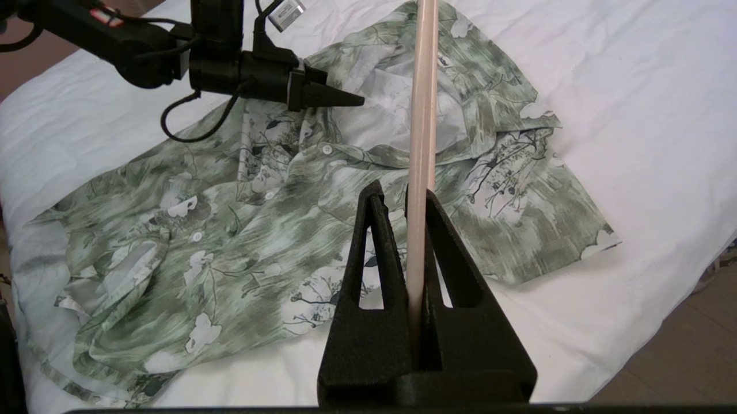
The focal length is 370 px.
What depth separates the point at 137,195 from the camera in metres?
0.536

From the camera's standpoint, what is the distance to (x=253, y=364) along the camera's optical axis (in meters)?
0.340

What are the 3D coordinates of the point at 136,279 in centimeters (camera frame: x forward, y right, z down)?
(41.2, -26.1, 7.9)

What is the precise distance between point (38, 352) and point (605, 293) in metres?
0.600

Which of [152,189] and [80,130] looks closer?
[152,189]

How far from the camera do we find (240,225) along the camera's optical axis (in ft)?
1.415

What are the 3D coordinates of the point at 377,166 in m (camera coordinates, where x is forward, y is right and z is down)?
(0.424, 0.009, -0.049)

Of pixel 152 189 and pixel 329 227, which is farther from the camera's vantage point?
pixel 152 189

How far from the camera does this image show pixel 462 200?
0.350 meters

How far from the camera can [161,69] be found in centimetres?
40.3

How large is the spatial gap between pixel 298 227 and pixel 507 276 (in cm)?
21.7

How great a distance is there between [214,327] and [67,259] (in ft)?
0.909

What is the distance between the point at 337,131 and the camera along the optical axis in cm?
47.9

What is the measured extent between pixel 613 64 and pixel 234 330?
50.5 cm

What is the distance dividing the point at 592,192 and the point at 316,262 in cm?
27.6

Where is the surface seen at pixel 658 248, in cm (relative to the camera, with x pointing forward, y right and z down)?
(32.0, 25.4, 3.5)

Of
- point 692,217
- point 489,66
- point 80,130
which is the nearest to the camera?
point 692,217

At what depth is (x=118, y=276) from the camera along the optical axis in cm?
41.6

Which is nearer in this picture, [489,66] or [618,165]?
[618,165]

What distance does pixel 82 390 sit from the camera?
0.370 m

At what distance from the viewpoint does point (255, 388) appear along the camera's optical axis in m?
0.328

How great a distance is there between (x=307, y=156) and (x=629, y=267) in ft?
1.165

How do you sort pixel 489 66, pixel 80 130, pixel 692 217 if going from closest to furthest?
pixel 692 217 → pixel 489 66 → pixel 80 130
